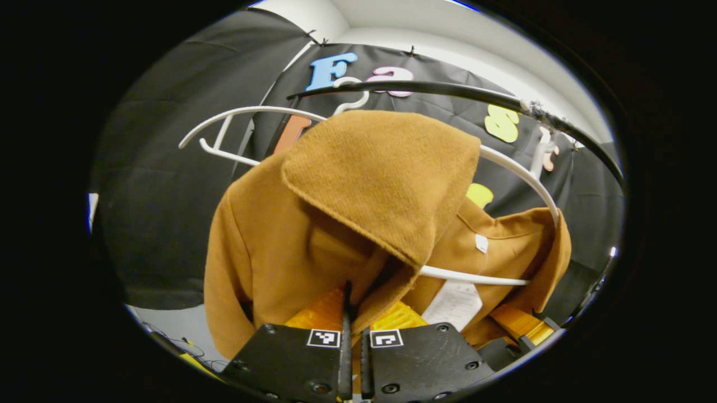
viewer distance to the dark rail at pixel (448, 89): 0.12 m.
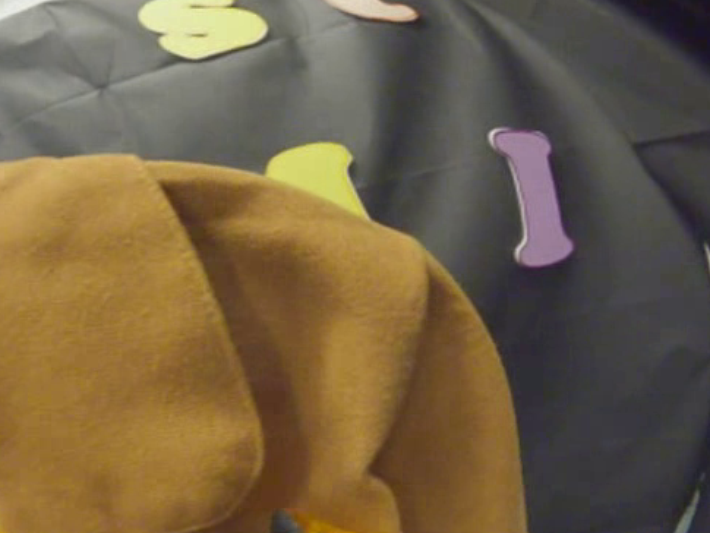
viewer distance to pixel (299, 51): 0.81 m.
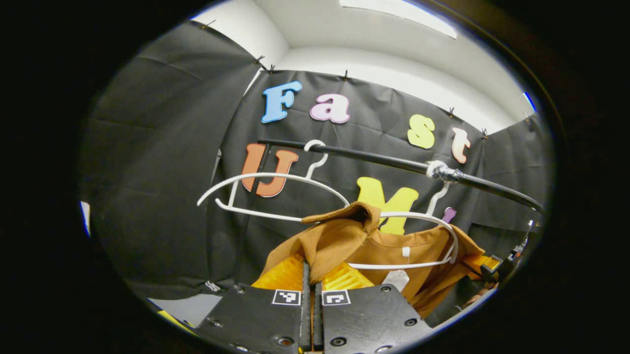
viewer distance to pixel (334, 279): 0.08 m.
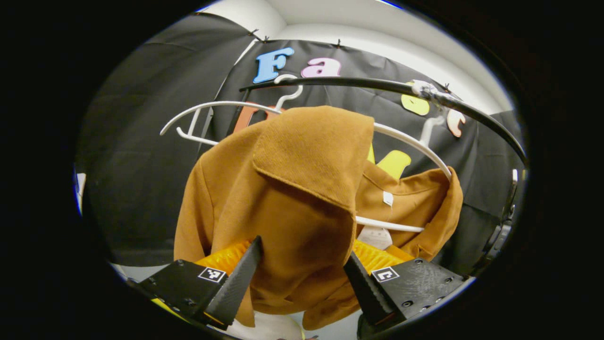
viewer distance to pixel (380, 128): 0.11 m.
